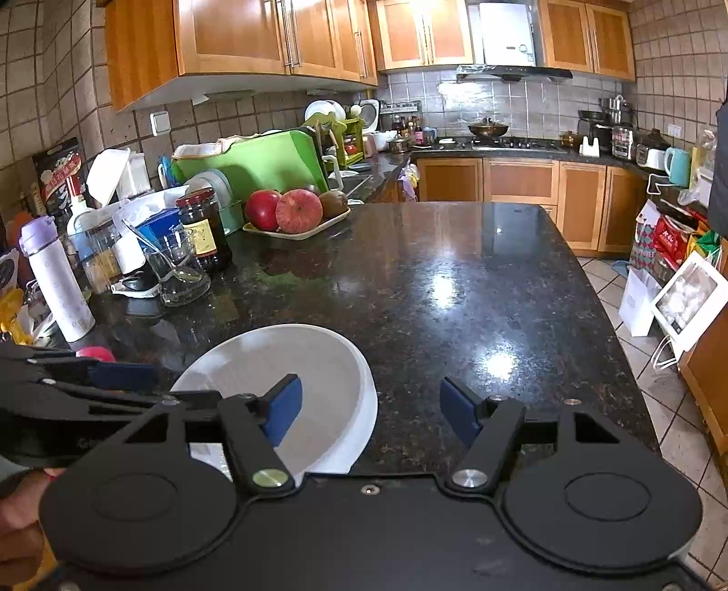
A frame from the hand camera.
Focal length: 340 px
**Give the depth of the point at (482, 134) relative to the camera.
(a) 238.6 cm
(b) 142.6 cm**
a

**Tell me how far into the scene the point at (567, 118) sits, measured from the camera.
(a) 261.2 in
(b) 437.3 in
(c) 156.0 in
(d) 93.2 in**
d

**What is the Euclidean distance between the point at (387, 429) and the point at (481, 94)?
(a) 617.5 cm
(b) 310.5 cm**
b

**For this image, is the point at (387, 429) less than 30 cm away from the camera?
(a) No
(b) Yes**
b

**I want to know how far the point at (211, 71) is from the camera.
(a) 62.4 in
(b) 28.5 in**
b

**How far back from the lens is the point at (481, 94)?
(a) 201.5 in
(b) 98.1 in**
b

